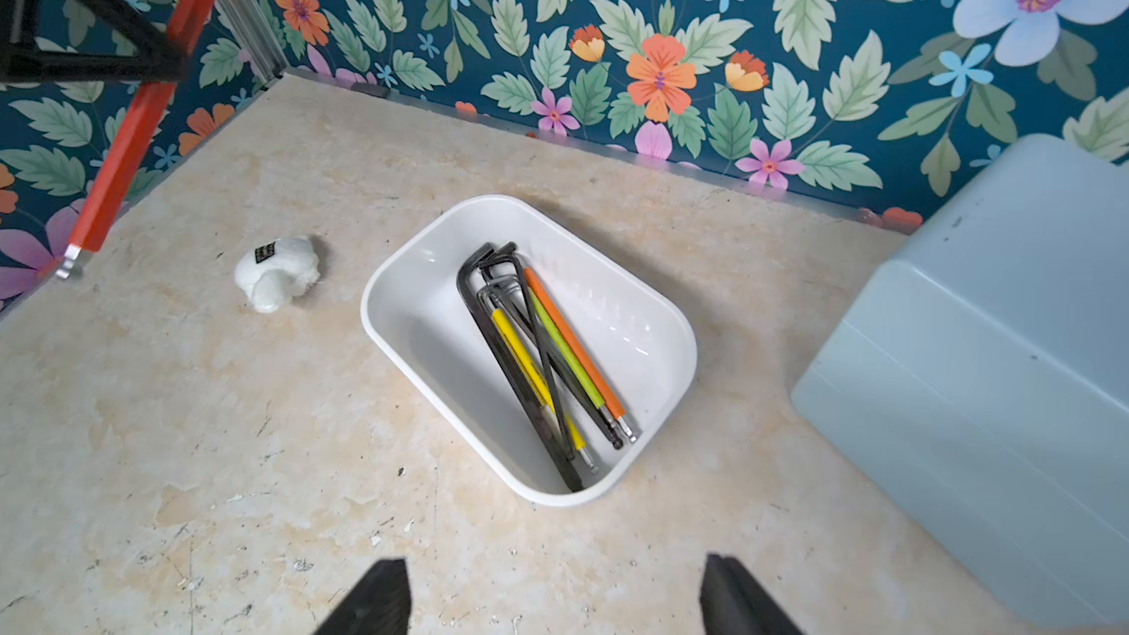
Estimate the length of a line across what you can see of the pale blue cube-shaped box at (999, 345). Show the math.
Real size ≈ 23.5 cm
Opposite edges: (999, 159), (999, 598)
Apparent size = 598 - 159 = 439 px
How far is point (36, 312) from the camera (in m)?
0.505
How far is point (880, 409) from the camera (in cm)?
28.5
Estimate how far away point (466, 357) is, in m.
0.414
